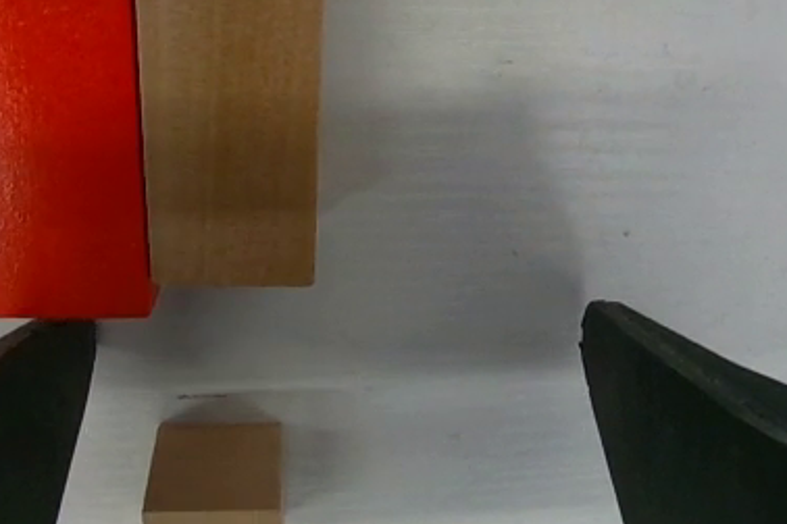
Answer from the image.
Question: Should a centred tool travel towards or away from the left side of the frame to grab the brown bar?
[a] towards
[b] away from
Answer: a

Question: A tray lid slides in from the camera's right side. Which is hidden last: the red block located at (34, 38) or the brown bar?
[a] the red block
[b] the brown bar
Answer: a

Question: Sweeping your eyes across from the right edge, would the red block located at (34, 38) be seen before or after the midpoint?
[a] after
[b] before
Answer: a

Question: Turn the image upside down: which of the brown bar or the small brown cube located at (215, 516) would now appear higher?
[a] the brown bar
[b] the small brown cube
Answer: b

